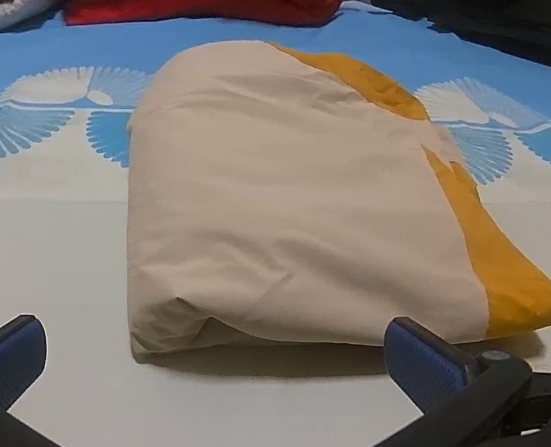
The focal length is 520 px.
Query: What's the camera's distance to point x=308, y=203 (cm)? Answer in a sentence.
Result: The camera depth at point x=308, y=203 is 39 cm.
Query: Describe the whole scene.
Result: A beige fabric item with mustard-yellow sections lies folded on a white and blue cloth printed with wing-like or fan-like patterns. Red and black items are partly visible along the top edge. Two dark gripper fingers with blue pads reach in from the lower left and lower right.
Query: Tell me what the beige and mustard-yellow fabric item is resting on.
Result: A white and blue patterned sheet
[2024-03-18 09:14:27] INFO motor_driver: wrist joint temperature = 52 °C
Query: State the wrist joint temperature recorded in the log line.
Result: 52 °C
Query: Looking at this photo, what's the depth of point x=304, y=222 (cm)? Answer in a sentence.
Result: Relative to the camera, point x=304, y=222 sits at a depth of 37 cm.
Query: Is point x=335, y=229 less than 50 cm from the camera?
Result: Yes
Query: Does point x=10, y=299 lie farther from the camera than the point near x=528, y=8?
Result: No
